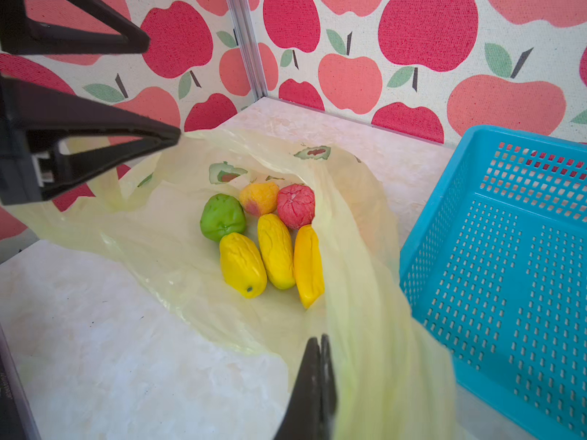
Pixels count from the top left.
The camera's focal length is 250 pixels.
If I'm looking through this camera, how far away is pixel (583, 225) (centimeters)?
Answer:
32.5 centimetres
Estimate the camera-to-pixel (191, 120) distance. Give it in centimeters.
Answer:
71.2 centimetres
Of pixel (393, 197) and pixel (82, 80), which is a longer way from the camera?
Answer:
Pixel (82, 80)
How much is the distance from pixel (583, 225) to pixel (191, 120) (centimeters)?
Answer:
85.5 centimetres
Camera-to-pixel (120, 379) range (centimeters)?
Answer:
33.3 centimetres
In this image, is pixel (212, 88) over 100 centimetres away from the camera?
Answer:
No
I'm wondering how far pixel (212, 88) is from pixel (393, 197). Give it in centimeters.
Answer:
58.9 centimetres
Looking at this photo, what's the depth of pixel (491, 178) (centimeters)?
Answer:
37.8 centimetres
